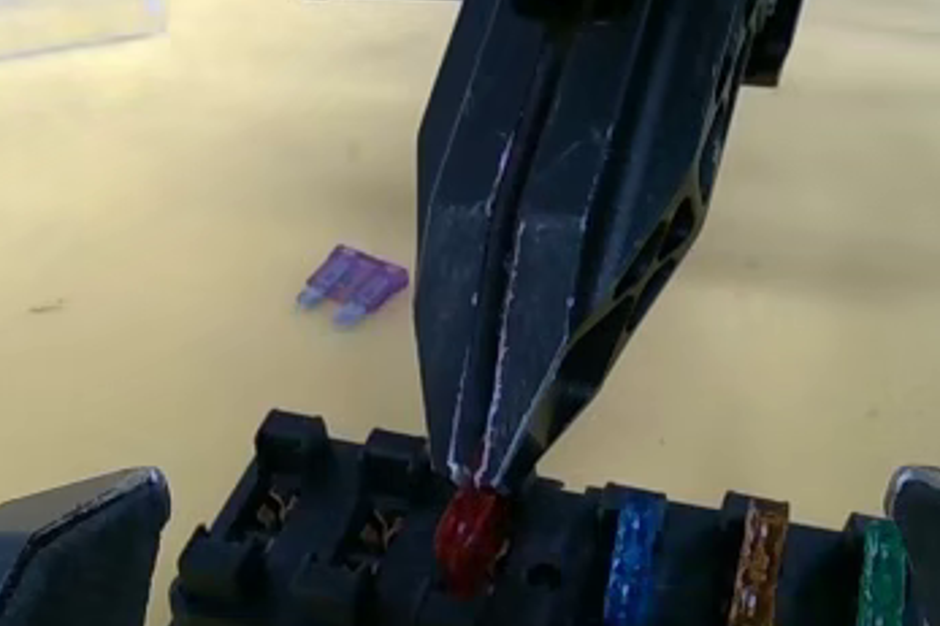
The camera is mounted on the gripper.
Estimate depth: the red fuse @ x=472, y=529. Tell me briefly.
The red fuse @ x=472, y=529 is at a depth of 0.126 meters.

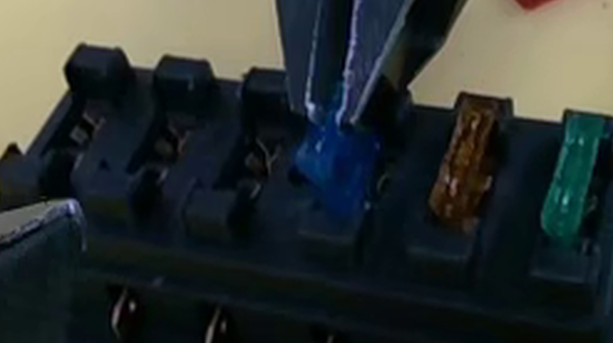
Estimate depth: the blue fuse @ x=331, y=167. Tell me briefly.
The blue fuse @ x=331, y=167 is at a depth of 0.133 meters.

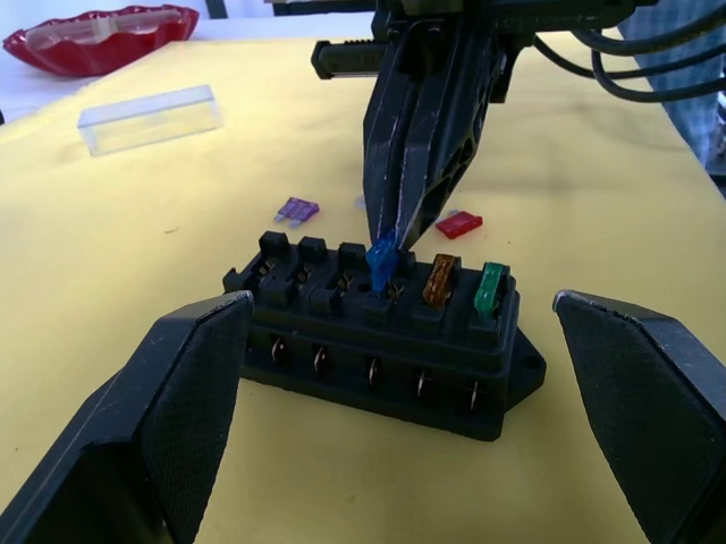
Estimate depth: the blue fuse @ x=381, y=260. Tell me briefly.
The blue fuse @ x=381, y=260 is at a depth of 0.134 meters.

